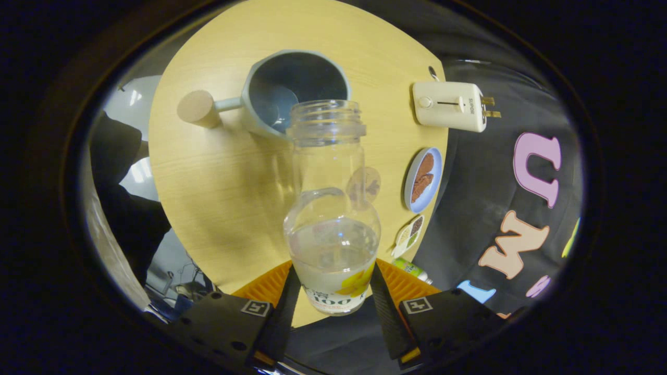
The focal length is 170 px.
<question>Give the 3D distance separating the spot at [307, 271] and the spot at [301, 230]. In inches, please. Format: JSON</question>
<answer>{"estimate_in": 1.3}</answer>
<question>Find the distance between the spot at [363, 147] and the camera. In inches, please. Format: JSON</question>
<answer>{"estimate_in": 11.4}</answer>
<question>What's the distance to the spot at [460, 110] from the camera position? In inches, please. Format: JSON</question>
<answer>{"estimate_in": 9.5}</answer>
